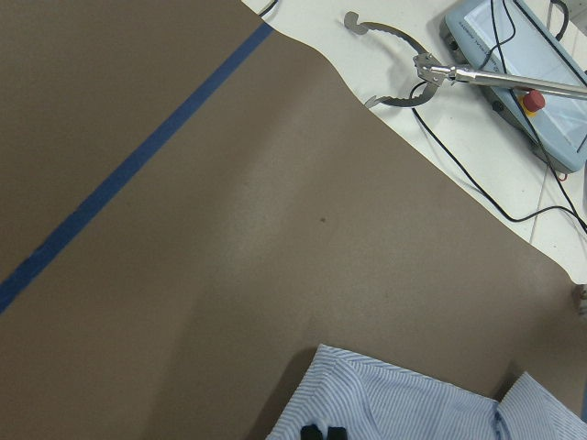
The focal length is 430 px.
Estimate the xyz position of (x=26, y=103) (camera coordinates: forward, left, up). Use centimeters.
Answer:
(24.3, 15.3, 6.8)

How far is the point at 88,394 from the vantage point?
209mm

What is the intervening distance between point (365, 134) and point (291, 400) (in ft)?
0.695

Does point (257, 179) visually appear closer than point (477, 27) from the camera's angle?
Yes

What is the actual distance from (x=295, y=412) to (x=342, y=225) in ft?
0.428

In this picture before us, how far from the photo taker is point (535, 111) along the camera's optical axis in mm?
593

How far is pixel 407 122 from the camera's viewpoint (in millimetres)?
537

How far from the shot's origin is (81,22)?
0.275 metres

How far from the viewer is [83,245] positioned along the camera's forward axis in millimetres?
231

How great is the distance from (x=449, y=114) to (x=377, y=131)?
272 millimetres

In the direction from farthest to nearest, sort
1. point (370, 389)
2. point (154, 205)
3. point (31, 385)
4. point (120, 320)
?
point (370, 389)
point (154, 205)
point (120, 320)
point (31, 385)

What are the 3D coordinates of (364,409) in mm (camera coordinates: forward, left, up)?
(257, -43, -112)

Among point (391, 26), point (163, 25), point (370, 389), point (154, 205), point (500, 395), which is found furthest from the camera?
point (391, 26)

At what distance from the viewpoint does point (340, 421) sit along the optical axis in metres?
0.242

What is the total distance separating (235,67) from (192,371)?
0.213 m

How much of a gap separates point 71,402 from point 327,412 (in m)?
0.133

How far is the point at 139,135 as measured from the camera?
26.6 centimetres

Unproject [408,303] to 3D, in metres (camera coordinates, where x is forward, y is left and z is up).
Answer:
(0.311, -0.084, -0.059)

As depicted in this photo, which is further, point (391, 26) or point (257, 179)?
point (391, 26)

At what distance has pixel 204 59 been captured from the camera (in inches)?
12.06

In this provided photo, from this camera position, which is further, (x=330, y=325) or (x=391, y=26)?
(x=391, y=26)

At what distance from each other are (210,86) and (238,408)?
0.691ft

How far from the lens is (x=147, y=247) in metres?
0.245
